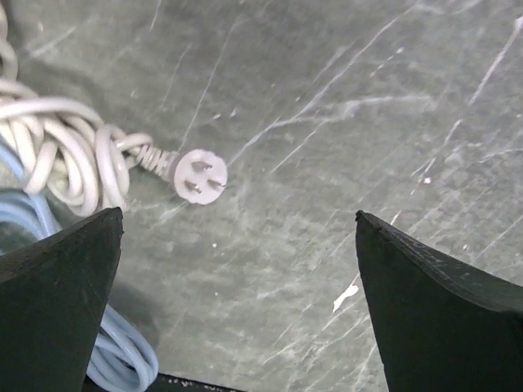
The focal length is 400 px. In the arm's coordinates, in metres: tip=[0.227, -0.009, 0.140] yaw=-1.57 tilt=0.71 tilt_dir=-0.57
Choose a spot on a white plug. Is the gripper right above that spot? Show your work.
White plug: at (201, 168)
Going straight down, the gripper lands at: (161, 140)
Error right in the image ≈ 0.015 m
Error up in the image ≈ -0.009 m
Image right, in the arm's axes = (cos(yaw), sin(yaw)) = (cos(-1.57), sin(-1.57)) = (0.001, -1.000)
Image up, in the arm's axes = (-sin(yaw), cos(yaw)) = (1.000, 0.001)
Move = error right × image right + error up × image up = 0.015 × (0.001, -1.000) + (-0.009) × (1.000, 0.001) = (-0.009, -0.015) m
Target = tip + move = (0.227, -0.009) + (-0.009, -0.015) = (0.218, -0.024) m
Length of the move = √((-0.009)² + (-0.015)²) = 0.017 m
Lined up (within 0.02 m)? 0.017 < 0.02, so yes
